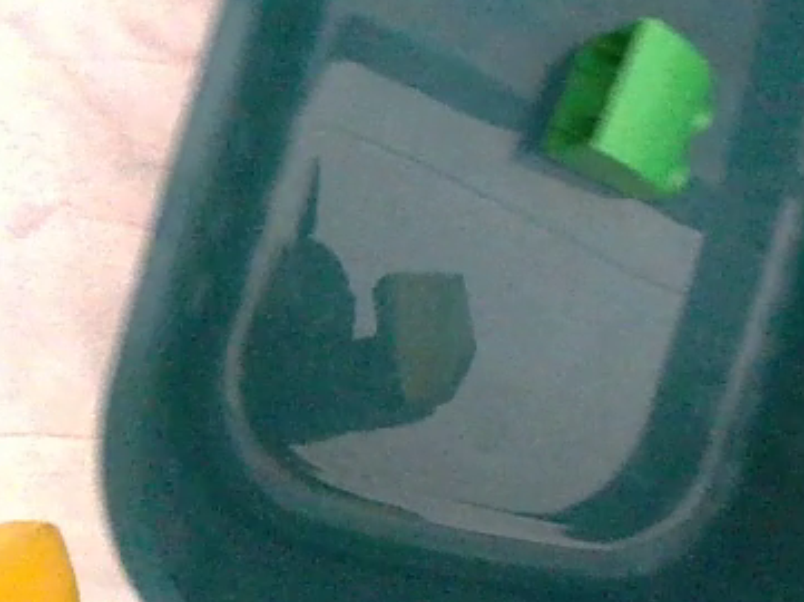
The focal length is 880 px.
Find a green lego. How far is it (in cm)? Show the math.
Pixel: (633, 105)
Edge pixels: (605, 184), (666, 26)
Size in pixels = sqrt((666 - 605)**2 + (184 - 26)**2) = 169 px
True size ~ 4.0 cm
Distance = focal length * true size / size in pixels = 880 * 4.0 / 169 = 20.8 cm
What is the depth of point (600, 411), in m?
0.23
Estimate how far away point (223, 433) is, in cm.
19.6
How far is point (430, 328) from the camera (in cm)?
21.3
